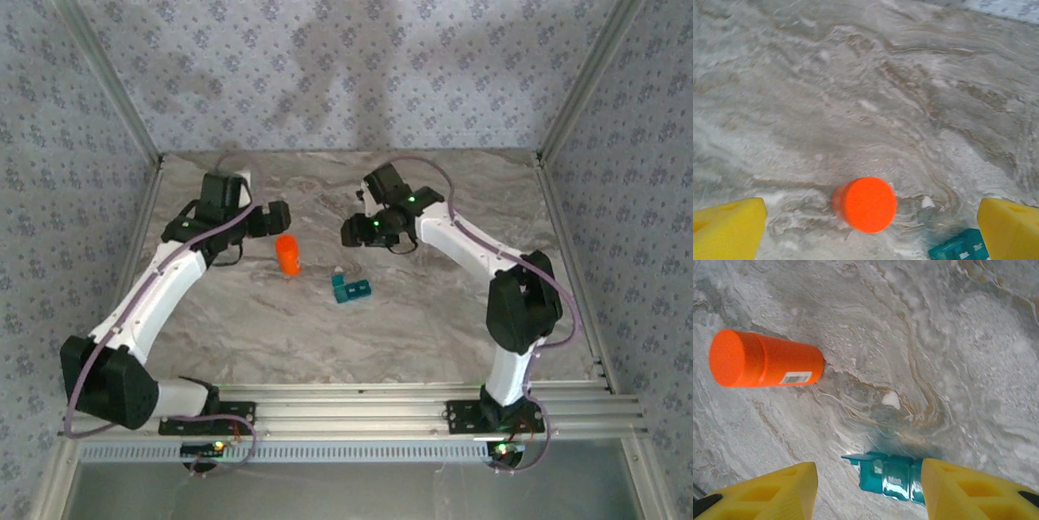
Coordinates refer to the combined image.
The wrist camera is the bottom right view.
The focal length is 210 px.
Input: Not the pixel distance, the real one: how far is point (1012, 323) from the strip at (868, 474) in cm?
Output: 19.2cm
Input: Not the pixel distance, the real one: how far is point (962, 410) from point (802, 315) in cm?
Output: 22.8cm
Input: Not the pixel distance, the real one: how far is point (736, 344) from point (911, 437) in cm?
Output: 18.8cm
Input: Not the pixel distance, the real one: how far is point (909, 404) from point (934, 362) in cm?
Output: 5.1cm
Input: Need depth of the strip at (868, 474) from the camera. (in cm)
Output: 21.1cm
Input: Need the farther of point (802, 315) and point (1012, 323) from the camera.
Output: Point (802, 315)
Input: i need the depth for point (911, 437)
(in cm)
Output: 22.7cm
